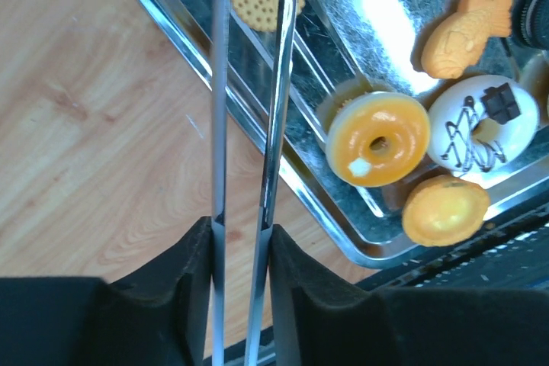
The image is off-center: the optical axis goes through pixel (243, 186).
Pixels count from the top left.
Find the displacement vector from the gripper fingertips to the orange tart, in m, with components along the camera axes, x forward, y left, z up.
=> (0.098, -0.154, 0.000)
